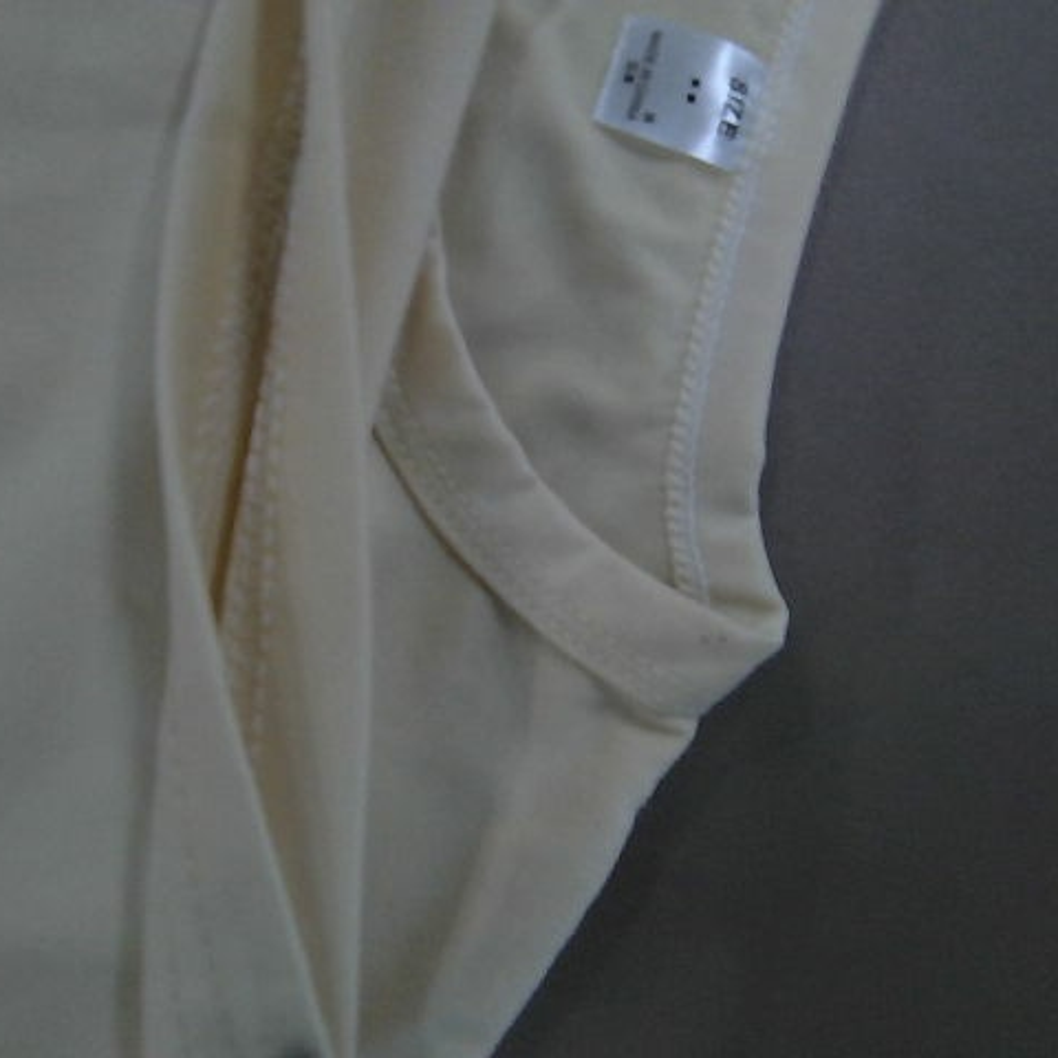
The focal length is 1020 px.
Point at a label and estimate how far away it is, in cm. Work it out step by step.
Pixel: (682, 89)
Edges: (611, 66), (752, 113)
Apparent size = √((752 − 611)² + (113 − 66)²) = 149 px
Physical size ≈ 2.4 cm
Distance from the camera = focal length × physical size / apparent size = 1020 × 2.4 / 149 = 16.4 cm
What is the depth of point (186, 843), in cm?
14.3
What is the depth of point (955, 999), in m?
0.179
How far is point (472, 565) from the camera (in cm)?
15.7
